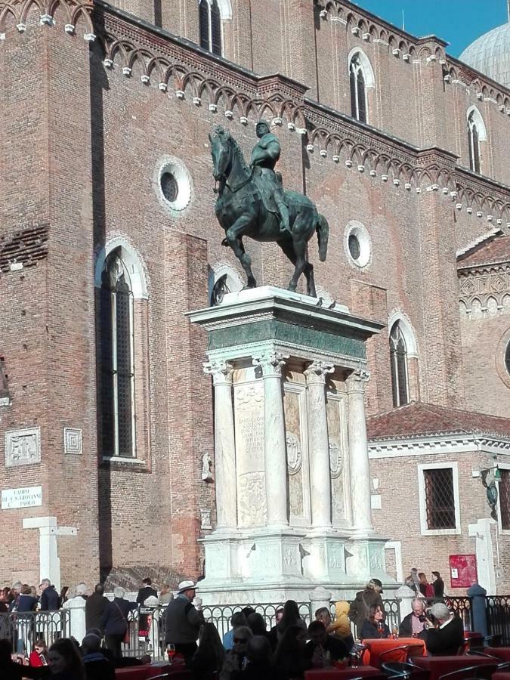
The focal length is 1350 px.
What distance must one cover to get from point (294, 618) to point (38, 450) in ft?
39.5

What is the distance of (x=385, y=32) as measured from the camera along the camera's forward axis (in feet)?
120

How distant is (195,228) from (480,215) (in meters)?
12.7

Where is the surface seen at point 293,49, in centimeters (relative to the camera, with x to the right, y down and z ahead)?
(92, -695, 3225)

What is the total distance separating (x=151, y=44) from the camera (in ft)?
89.2

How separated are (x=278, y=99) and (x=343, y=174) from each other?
3.76m

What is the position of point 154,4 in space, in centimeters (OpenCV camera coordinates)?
(-218, -727, 2920)

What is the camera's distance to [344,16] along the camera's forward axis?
3519 centimetres

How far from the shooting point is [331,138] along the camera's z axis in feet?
107

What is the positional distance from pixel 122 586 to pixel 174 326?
5.51m

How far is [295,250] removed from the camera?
61.0ft

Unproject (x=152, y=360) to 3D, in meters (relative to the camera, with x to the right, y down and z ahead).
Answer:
(-2.01, 0.39, 26.42)

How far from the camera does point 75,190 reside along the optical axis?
2428cm

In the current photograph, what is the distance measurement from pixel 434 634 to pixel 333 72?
24.5 metres

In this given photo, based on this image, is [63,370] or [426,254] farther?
[426,254]

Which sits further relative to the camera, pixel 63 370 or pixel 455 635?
pixel 63 370

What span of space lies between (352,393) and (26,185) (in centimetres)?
833

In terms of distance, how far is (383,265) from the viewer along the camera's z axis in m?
34.2

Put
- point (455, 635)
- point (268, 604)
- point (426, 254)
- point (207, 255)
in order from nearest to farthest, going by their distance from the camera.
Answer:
point (455, 635) → point (268, 604) → point (207, 255) → point (426, 254)

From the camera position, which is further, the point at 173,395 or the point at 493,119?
the point at 493,119

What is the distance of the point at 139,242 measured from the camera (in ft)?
86.9

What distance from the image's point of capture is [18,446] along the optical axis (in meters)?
23.3

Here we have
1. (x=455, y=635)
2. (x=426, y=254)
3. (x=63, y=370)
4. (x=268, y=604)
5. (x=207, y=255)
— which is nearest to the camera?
(x=455, y=635)
